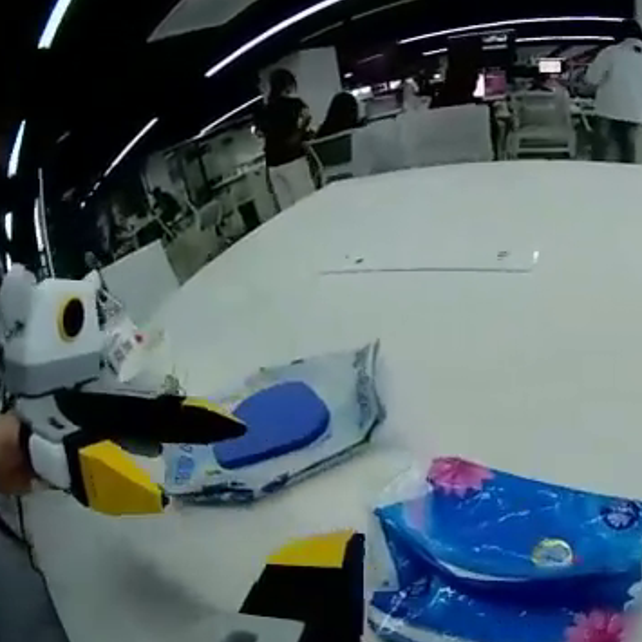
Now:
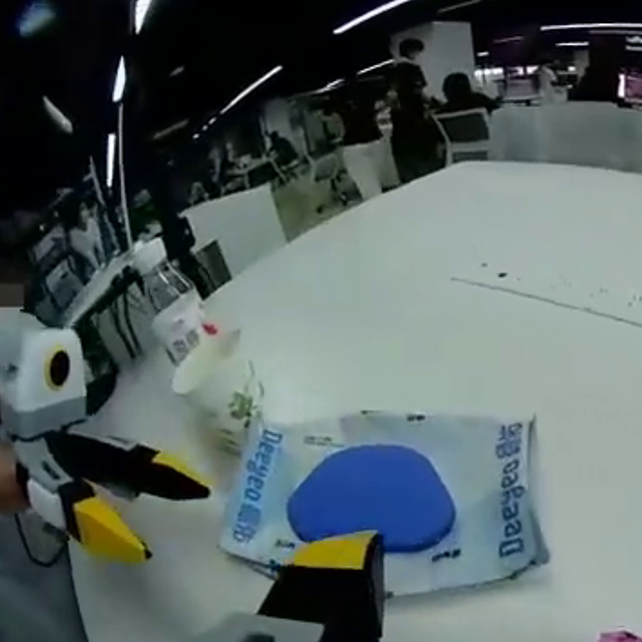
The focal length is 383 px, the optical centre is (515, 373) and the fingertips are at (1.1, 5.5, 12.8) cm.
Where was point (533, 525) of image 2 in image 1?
[376, 398]
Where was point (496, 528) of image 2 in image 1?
[355, 412]
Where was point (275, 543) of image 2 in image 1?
[206, 474]
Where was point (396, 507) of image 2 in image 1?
[287, 421]
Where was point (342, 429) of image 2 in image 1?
[247, 385]
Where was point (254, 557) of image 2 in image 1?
[190, 490]
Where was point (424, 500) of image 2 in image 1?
[305, 411]
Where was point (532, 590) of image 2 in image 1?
[393, 453]
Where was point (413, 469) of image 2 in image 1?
[297, 394]
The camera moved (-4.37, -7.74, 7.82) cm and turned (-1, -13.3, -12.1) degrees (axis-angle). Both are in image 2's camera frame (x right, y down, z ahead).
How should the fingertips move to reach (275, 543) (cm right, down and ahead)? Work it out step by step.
Same point in image 1: (206, 474)
Lens distortion: too large to triangulate
Depth by eye ≈ 18.7 cm
Right of the camera ≈ -15.0 cm
Down from the camera ≈ 10.7 cm
From the fingertips = (right, down, depth) - fingertips = (-15.0, 10.7, 18.7) - (1.1, 5.5, 12.8) = (-16.1, 5.2, 5.9) cm
Between the fingers? no
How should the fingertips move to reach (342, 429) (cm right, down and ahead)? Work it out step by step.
Same point in image 1: (247, 385)
Lens distortion: too large to triangulate
Depth by eye ≈ 25.1 cm
Right of the camera ≈ -12.3 cm
Down from the camera ≈ 4.0 cm
From the fingertips = (right, down, depth) - fingertips = (-12.3, 4.0, 25.1) - (1.1, 5.5, 12.8) = (-13.4, -1.5, 12.3) cm
Between the fingers? no
